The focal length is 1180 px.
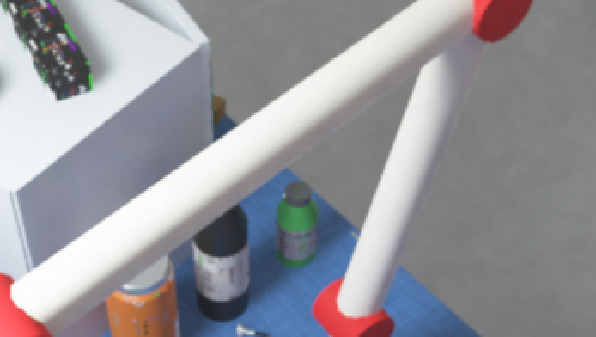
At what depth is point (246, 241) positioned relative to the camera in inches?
49.94

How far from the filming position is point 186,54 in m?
1.20

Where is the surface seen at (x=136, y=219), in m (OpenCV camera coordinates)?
(-0.108, 0.034, 0.788)

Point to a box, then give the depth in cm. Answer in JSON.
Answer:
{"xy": [38, 24], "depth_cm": 116.9}

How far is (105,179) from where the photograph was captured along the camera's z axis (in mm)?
1179

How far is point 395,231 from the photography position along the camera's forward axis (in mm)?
1071

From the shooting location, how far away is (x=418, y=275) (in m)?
2.59

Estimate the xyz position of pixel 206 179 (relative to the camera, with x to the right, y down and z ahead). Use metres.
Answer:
(-0.062, 0.008, 0.810)

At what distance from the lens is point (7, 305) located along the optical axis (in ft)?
2.44

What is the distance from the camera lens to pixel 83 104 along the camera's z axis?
114.6 cm

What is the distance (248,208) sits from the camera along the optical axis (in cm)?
146.1
